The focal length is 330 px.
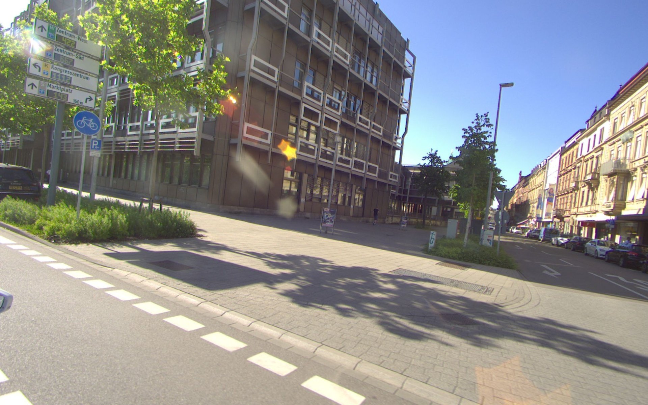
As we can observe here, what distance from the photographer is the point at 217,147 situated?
67.9 ft

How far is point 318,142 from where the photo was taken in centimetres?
2613

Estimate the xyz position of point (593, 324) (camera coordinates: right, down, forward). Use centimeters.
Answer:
(487, 197, 605)

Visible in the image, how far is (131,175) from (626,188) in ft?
149

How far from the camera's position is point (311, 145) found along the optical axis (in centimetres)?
2566

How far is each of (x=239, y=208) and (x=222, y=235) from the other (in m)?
10.2

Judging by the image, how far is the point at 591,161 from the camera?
43.8m

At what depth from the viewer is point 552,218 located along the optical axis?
199 ft

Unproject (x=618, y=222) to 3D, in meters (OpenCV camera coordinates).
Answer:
(28.62, 1.07, 32.53)

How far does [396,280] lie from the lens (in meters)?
7.74

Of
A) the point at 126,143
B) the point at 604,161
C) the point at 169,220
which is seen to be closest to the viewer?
the point at 169,220

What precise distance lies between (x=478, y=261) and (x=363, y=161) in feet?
72.9

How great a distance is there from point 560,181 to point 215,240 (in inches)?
2647

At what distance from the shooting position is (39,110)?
672 inches

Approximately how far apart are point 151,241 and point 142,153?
18055 mm

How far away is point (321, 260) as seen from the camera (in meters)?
9.34

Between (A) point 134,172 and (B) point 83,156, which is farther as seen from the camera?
(B) point 83,156

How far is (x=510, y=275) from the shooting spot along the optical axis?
1109 centimetres

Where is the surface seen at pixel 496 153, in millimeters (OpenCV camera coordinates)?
(7033, -2312, 13653)

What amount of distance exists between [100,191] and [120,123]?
654cm

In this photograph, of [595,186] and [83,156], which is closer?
[83,156]

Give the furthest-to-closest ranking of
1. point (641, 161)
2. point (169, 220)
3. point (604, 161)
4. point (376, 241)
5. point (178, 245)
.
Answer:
1. point (604, 161)
2. point (641, 161)
3. point (376, 241)
4. point (169, 220)
5. point (178, 245)
